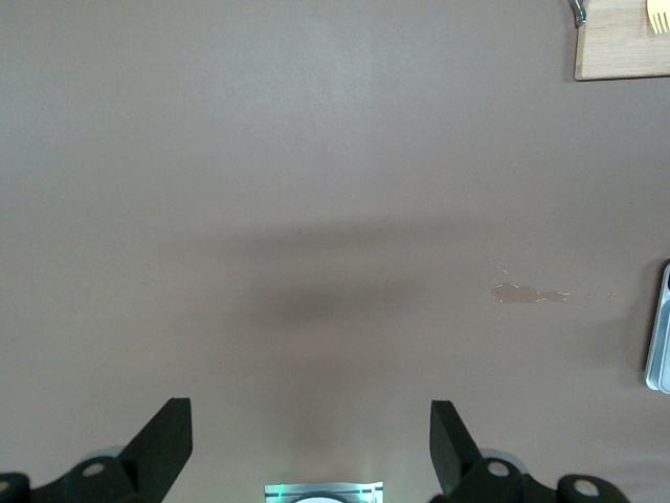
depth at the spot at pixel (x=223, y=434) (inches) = 25
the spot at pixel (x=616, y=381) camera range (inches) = 24
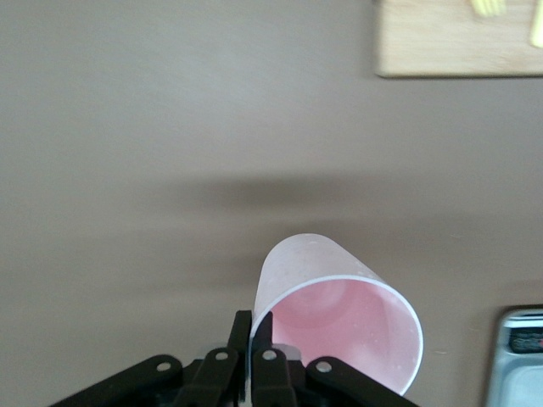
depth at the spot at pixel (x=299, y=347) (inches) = 8
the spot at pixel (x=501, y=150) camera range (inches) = 13
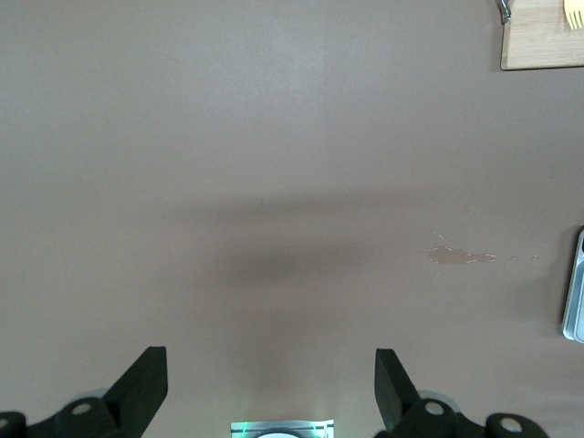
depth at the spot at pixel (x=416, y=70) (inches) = 20
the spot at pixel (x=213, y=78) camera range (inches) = 20
